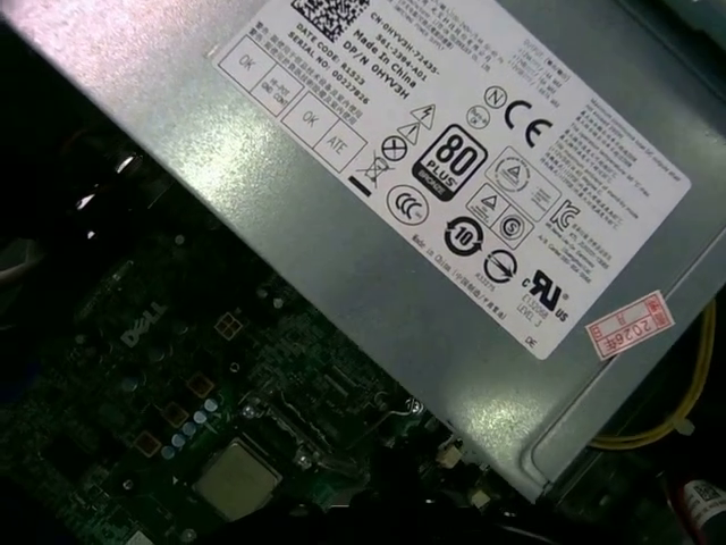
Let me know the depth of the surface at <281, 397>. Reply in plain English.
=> The distance between the lens and the surface at <281, 397> is 21.8 cm.
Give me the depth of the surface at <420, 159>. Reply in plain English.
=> Along the camera's viewing axis, the surface at <420, 159> is 7.9 cm out.
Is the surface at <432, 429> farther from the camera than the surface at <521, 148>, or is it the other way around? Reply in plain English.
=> Between the surface at <432, 429> and the surface at <521, 148>, the greater distance from the camera belongs to the surface at <432, 429>.
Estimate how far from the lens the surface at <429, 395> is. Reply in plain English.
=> In camera coordinates, the surface at <429, 395> has a depth of 7.8 cm.
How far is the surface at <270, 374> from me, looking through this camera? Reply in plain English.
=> The estimated depth of the surface at <270, 374> from the camera is 21.8 cm.
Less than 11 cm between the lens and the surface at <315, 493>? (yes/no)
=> no
